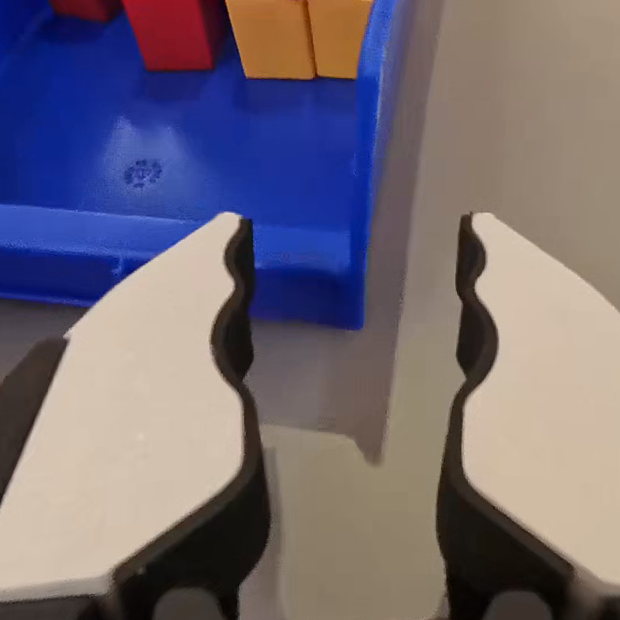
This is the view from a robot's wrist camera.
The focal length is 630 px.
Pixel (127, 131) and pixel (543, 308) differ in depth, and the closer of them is pixel (543, 308).
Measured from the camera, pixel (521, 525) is 6.7 centimeters away.
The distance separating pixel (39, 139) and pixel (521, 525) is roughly 26.0 centimeters.
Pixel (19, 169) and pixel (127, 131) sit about 4.4 centimeters from each other.
